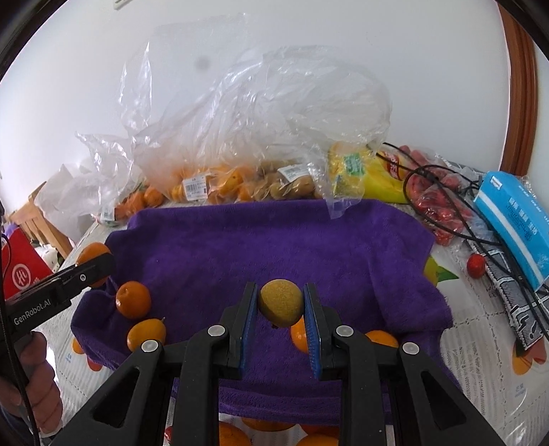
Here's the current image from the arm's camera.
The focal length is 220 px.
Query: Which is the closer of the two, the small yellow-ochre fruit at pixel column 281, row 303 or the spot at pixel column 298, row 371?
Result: the small yellow-ochre fruit at pixel column 281, row 303
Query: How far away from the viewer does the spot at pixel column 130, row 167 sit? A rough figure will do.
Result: around 0.24 m
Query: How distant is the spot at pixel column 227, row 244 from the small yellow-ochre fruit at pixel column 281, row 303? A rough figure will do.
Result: around 0.17 m
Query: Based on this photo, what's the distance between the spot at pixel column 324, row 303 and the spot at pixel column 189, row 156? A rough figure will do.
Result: around 0.26 m
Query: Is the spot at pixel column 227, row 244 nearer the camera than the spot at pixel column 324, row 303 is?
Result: no
